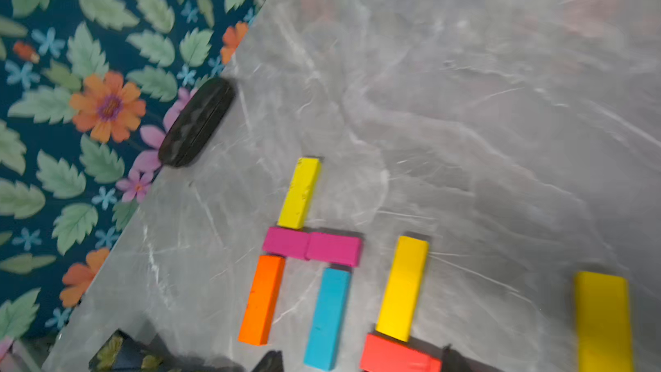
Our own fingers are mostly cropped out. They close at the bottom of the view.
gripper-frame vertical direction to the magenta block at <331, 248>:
down
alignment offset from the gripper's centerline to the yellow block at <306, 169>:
left: 0.058m / down: 0.027m
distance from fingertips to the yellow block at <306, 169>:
0.282m
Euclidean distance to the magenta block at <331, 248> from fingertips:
0.211m
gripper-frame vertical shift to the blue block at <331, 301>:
down: 0.119m
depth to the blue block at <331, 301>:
0.286m
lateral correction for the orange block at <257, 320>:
left
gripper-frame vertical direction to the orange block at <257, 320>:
down
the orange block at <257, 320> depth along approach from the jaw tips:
0.156m
